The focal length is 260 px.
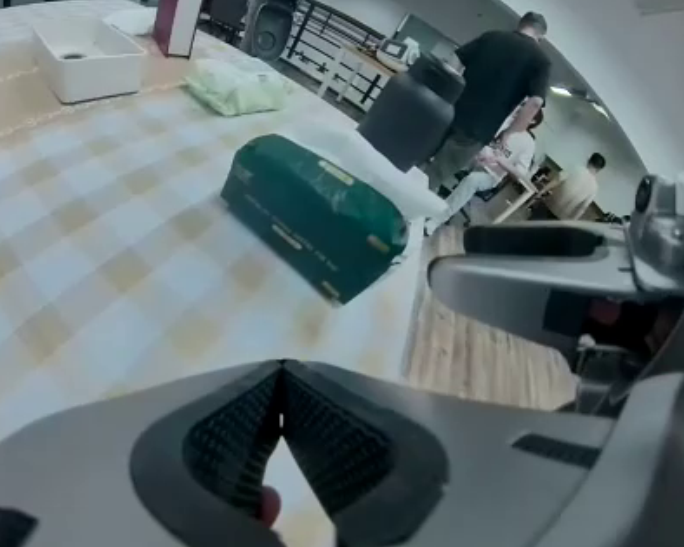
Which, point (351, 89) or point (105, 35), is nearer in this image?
point (105, 35)

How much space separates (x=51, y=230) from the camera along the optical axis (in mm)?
124

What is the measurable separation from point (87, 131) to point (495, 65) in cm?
174.5

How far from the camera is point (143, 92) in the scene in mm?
247

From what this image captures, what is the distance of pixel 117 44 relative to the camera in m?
0.210

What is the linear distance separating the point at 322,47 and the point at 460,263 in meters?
4.271

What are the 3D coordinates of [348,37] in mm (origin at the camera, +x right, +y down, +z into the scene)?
(248, -3212, 2811)

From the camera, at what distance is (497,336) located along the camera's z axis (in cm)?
208.2

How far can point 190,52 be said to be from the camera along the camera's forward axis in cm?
35.1

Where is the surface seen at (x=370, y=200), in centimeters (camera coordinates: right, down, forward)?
(2.3, -5.6, 20.0)

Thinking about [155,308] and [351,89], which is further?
[351,89]

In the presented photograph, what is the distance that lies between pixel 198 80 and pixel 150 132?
13.4cm

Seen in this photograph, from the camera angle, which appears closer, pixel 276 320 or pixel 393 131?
pixel 276 320

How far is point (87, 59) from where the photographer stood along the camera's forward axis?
0.481ft

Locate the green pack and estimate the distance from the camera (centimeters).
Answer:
[315,216], 20.4 centimeters

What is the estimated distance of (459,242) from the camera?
8.478 ft

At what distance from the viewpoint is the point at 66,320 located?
0.115 metres

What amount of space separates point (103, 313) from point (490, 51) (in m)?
1.829
